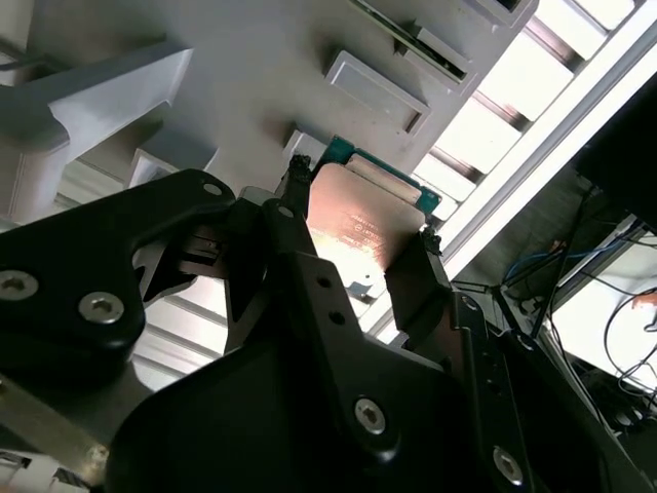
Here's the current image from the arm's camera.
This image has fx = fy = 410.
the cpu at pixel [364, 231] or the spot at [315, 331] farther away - The cpu at pixel [364, 231].
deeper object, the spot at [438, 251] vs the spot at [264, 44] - The spot at [264, 44].
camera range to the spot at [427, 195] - 0.14 metres.
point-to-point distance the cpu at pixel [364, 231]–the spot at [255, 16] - 0.14 metres.
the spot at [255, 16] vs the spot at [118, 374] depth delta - 0.14 metres.
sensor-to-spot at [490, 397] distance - 0.08 metres.
